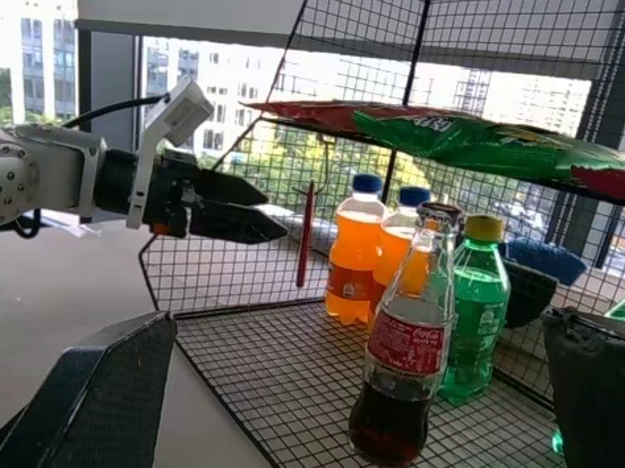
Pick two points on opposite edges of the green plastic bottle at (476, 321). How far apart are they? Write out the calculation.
Actual size ≈ 15.2 cm
Edges: (468, 400), (488, 216)
Size in the image = √((488 − 468)² + (400 − 216)²) = 185 px
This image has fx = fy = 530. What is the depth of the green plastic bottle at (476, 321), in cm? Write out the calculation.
Depth = focal length × actual size ÷ size in the image = 530 × 15.2 ÷ 185 = 43.5 cm
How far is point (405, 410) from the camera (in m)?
0.338
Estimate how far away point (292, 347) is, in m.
0.489
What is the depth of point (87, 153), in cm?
36.3
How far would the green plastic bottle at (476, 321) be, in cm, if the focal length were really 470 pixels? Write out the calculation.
Depth = focal length × actual size ÷ size in the image = 470 × 15.2 ÷ 185 = 38.6 cm
